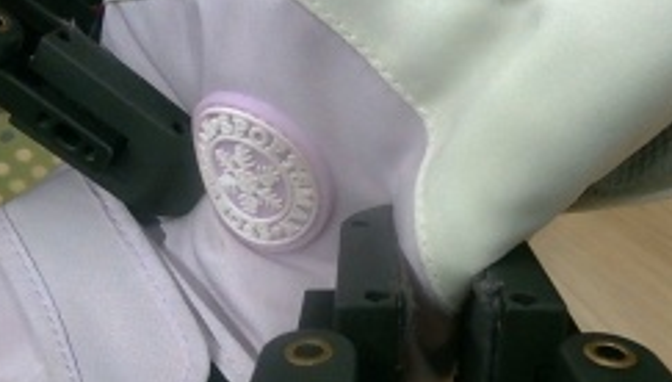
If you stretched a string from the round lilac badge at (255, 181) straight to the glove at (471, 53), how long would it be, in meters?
Approximately 0.04 meters
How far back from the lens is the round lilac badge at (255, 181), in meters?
Approximately 0.10 meters
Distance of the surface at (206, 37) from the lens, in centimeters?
Approximately 10 centimeters
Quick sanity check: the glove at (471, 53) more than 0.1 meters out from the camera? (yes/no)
No
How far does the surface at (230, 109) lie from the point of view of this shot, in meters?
Approximately 0.10 meters
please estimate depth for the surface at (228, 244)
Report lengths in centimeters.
Approximately 11 centimeters
